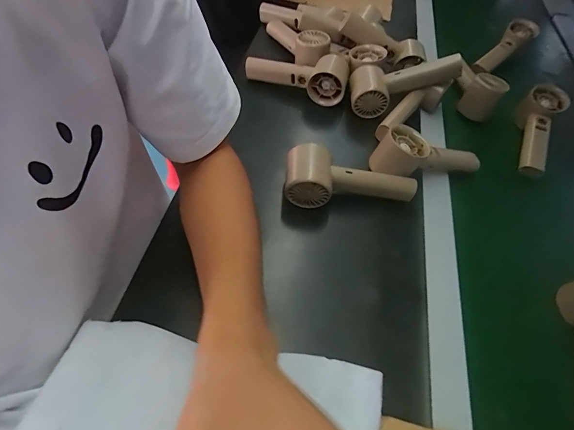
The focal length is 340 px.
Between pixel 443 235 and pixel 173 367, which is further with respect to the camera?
pixel 443 235

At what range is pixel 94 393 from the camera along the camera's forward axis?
0.941 ft

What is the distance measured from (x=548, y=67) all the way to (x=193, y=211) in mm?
864

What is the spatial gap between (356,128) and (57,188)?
0.409 metres

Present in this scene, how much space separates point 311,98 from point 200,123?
28.5 centimetres

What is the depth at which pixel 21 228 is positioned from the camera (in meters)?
0.215

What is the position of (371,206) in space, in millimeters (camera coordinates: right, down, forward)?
(103, -11, 413)

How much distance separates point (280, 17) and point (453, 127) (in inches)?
14.78

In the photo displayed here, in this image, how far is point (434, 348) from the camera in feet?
1.128

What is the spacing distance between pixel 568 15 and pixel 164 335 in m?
1.227

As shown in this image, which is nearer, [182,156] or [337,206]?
[182,156]

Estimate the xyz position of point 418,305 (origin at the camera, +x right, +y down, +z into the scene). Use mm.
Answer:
(138, 94, 351)

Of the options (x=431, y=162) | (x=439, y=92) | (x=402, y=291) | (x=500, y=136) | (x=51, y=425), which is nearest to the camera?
(x=51, y=425)

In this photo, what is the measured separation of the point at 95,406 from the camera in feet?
0.923

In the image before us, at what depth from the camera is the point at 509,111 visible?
1.779 feet

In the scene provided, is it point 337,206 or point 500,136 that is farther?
point 500,136

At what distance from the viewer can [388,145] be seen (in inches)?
16.32

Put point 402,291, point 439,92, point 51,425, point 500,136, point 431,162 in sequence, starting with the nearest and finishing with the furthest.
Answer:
1. point 51,425
2. point 402,291
3. point 431,162
4. point 439,92
5. point 500,136

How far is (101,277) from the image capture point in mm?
323

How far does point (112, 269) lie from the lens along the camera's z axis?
33.9 centimetres

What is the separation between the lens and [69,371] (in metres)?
0.297

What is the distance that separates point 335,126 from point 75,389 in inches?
17.68

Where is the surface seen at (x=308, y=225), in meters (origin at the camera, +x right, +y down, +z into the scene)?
(0.027, 0.012, 0.414)
